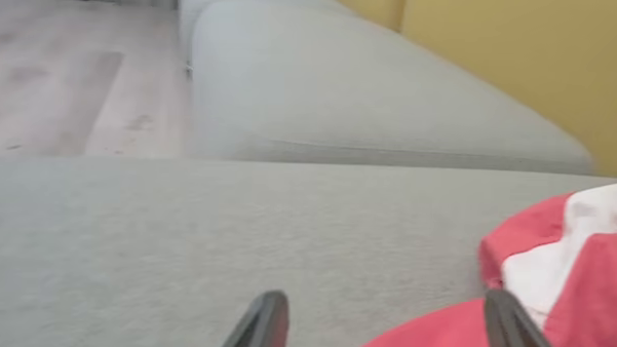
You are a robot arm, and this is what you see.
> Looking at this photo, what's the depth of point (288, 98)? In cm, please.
68.6
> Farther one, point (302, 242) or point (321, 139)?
point (321, 139)
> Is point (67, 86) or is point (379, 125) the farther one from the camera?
point (67, 86)
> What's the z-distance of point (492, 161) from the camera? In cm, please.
65.6
